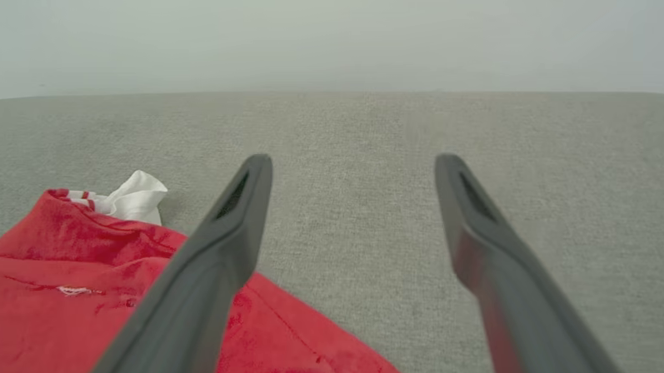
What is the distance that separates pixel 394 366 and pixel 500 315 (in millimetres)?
164

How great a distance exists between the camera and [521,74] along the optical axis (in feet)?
1.964

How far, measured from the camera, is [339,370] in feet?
0.717

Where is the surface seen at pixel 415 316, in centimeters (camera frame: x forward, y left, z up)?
(24.4, -4.8, -7.5)

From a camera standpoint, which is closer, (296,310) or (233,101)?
(296,310)

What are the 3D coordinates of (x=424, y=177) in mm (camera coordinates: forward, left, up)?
(333, -76, 8)

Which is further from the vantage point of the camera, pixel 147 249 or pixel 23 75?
pixel 23 75

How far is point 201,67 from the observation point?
701 millimetres

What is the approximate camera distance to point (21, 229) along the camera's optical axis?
0.858ft

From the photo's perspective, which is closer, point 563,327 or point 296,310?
point 563,327

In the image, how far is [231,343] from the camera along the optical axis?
0.229m

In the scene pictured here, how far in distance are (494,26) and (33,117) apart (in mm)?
639

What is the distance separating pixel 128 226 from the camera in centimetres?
27.6

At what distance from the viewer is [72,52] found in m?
0.735

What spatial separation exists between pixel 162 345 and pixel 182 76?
733 millimetres

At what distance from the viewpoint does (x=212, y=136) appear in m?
0.420

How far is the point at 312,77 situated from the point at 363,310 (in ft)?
1.624

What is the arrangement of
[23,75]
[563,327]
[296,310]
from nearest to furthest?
[563,327], [296,310], [23,75]

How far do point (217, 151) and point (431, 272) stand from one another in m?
0.237

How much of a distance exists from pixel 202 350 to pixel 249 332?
0.174 m

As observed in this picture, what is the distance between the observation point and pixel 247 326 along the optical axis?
0.773 feet

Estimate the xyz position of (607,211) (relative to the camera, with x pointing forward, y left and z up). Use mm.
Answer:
(289, -200, -18)

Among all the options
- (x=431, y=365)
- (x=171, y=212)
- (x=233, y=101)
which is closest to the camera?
(x=431, y=365)
